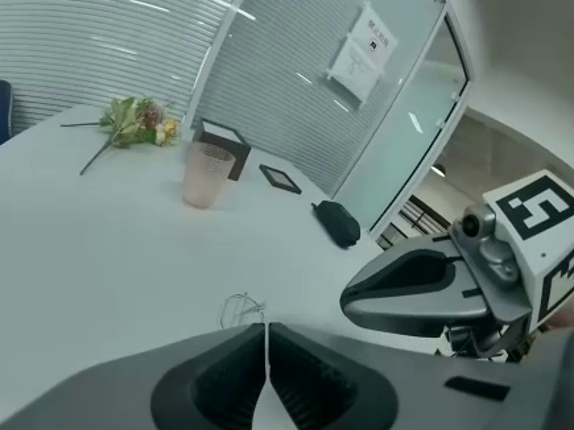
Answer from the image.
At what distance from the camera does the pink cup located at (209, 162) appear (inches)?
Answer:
11.2 in.
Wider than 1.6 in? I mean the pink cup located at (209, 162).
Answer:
Yes.
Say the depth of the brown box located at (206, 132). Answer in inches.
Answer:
16.1 in.
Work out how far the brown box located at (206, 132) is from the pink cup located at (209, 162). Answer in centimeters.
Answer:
17.7 cm.
